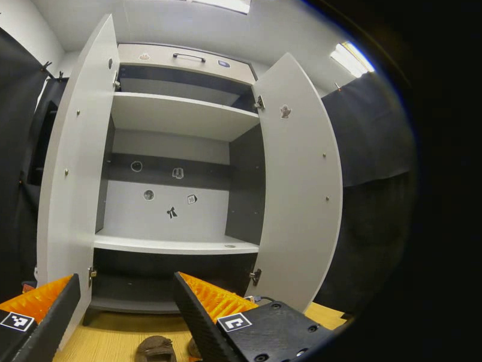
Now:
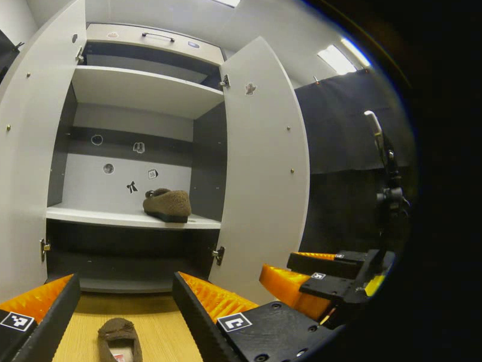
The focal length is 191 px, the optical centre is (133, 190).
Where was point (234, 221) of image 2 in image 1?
[271, 245]
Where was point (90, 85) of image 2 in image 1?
[128, 111]
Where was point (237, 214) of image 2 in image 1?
[273, 237]
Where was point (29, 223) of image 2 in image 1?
[81, 252]
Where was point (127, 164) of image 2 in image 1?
[167, 189]
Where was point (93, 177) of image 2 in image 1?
[133, 204]
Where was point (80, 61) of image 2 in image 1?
[116, 87]
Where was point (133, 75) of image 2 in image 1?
[171, 101]
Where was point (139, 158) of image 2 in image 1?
[179, 184]
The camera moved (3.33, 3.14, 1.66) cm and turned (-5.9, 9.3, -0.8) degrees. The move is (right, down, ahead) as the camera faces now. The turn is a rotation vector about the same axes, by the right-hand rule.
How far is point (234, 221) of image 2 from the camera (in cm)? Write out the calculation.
In image 1: (271, 245)
Lens distortion: too large to triangulate
Estimated depth ≈ 40.3 cm
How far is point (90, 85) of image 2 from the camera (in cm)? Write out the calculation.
In image 1: (128, 111)
Lens distortion: too large to triangulate
Estimated depth ≈ 50.6 cm
